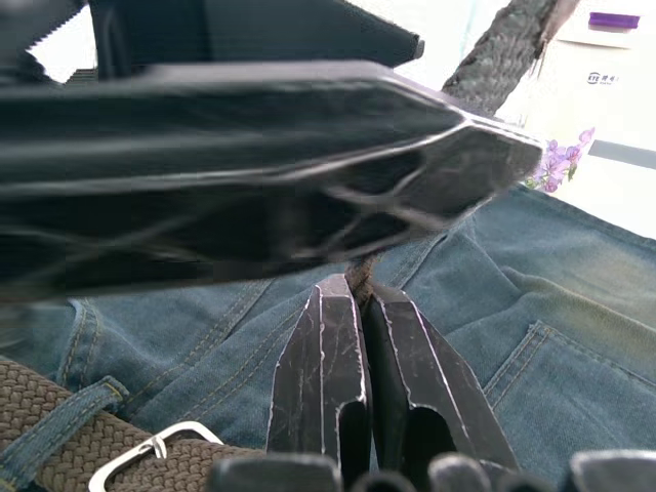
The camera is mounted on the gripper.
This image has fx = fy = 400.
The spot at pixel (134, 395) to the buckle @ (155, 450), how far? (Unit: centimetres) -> 3.9 centimetres
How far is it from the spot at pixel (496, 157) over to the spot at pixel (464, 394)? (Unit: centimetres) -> 3.7 centimetres
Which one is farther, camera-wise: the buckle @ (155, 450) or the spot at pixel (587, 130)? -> the spot at pixel (587, 130)
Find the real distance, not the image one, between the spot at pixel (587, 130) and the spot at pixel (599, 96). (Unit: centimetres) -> 3.2 centimetres
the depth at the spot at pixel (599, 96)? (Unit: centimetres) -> 37.5 centimetres
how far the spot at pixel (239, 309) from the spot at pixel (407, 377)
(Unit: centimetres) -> 19.3 centimetres
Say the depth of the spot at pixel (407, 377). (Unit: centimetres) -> 6.2 centimetres
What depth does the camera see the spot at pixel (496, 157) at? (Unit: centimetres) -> 6.1 centimetres
